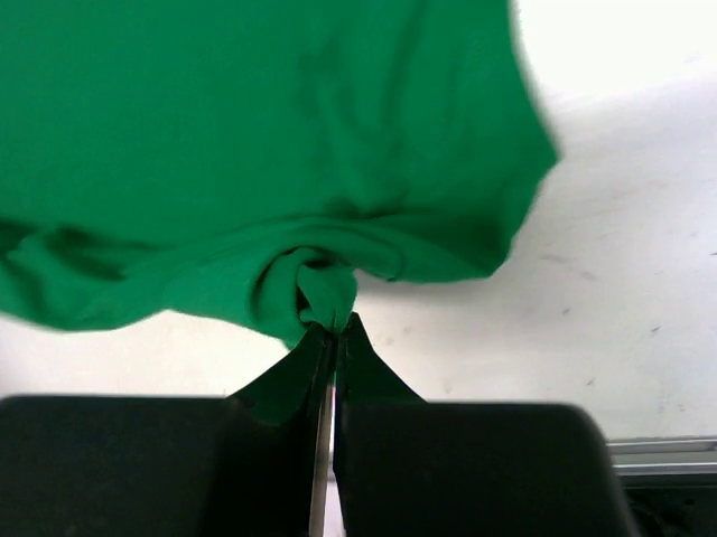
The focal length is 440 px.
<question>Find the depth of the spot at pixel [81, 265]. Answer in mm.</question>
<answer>303 millimeters</answer>
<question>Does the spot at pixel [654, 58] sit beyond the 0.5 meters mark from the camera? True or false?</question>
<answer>False</answer>
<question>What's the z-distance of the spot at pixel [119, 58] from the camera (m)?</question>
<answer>0.245 meters</answer>
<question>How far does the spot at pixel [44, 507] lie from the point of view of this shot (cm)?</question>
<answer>2.9 centimeters</answer>
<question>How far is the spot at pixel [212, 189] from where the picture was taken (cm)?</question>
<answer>27.1 centimeters</answer>
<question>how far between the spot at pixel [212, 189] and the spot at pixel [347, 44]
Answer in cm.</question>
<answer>11.8 centimeters</answer>
